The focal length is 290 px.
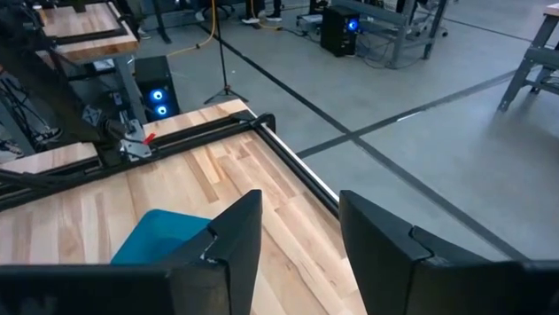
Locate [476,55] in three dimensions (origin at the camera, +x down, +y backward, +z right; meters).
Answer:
(-1.290, -3.617, 2.491)

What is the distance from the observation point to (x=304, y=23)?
4.44 meters

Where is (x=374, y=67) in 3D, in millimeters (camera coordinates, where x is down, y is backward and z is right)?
(-1048, -3368, 1109)

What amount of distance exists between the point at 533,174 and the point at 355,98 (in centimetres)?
146.8

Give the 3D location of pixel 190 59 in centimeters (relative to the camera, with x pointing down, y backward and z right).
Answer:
(-123.6, -361.3, -112.5)

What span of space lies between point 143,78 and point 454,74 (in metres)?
3.15

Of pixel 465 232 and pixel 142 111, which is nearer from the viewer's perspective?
pixel 465 232

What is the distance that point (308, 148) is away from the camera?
7.183 feet

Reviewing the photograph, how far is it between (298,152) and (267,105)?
2.465 feet

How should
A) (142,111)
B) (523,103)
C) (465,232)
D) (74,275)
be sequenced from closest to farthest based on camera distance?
1. (74,275)
2. (465,232)
3. (142,111)
4. (523,103)

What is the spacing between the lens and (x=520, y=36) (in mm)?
3929

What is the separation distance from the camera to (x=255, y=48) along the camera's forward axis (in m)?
3.88

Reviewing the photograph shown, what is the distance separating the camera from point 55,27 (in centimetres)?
160.4

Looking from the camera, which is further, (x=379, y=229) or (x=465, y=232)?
(x=465, y=232)

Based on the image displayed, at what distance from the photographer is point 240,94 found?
287.3 centimetres

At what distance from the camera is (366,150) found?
2165 mm

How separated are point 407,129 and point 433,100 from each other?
0.66 m

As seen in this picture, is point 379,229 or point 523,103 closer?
point 379,229

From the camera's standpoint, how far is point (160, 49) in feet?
12.74

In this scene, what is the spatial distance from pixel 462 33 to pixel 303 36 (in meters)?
2.40

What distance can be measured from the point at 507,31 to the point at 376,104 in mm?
3041

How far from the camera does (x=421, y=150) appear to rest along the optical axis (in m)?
2.16

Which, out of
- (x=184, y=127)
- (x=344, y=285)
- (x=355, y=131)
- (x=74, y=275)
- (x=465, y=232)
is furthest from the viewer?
(x=355, y=131)
